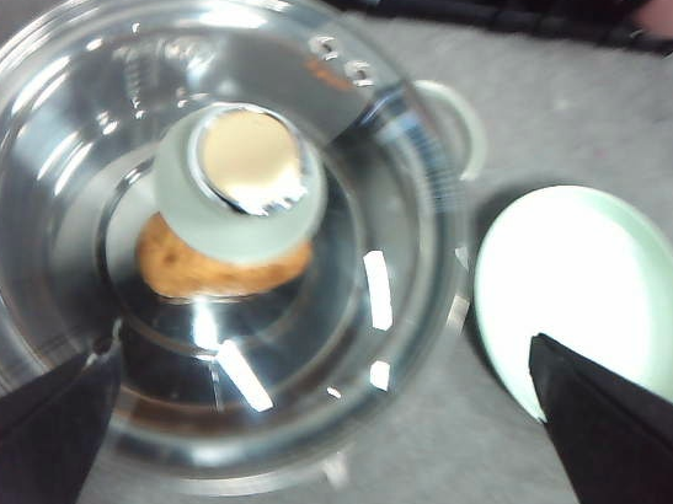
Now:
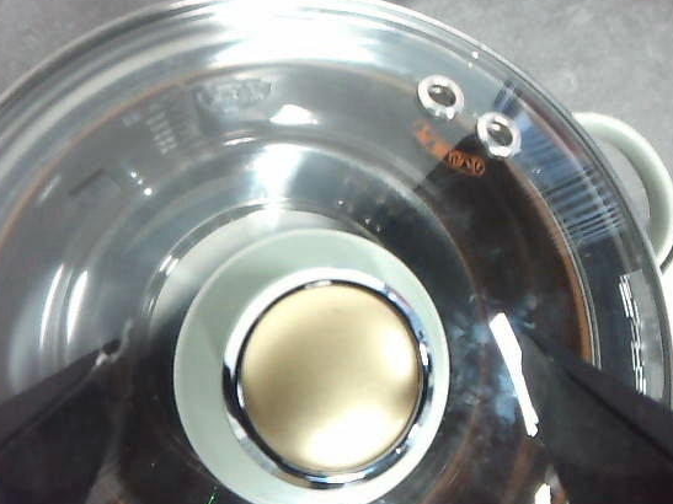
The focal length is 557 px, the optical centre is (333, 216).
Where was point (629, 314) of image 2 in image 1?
[444, 198]
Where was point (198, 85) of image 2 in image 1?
[166, 31]
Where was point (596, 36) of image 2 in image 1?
[453, 60]
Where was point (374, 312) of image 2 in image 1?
[279, 131]
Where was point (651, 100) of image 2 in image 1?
[492, 109]
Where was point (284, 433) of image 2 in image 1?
[225, 186]
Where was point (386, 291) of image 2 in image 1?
[287, 124]
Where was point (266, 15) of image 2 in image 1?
out of view
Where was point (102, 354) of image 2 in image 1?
on the gripper
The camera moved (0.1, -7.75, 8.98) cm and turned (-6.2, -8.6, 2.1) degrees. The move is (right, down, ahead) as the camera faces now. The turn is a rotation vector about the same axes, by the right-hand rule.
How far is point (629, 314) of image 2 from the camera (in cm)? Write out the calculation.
Match in image 1: (444, 198)
Lens distortion: small
Without the rotation = (444, 198) rotated by (6.2, 8.6, -2.1) degrees = (534, 129)
Disparity in y = 129 − 314 = -185 px
Pixels from centre = 129 − 216 = -87 px
Depth = (focal length × move down − pixels from centre × move ahead) ÷ disparity = (557 × (-7.75) − (-87) × 8.98) ÷ (-185) = (-4316.75 − (-781.26)) ÷ (-185) = -3535.49 ÷ (-185) = 19.1 cm
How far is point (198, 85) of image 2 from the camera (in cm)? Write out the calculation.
Match in image 1: (166, 31)
Lens distortion: small
Without the rotation = (166, 31) rotated by (6.2, 8.6, -2.1) degrees = (241, -26)
Disparity in y = -26 − 85 = -111 px
Pixels from centre = -26 − 216 = -242 px
Depth = (focal length × move down − pixels from centre × move ahead) ÷ disparity = (557 × (-7.75) − (-242) × 8.98) ÷ (-111) = (-4316.75 − (-2173.16)) ÷ (-111) = -2143.59 ÷ (-111) = 19.3 cm
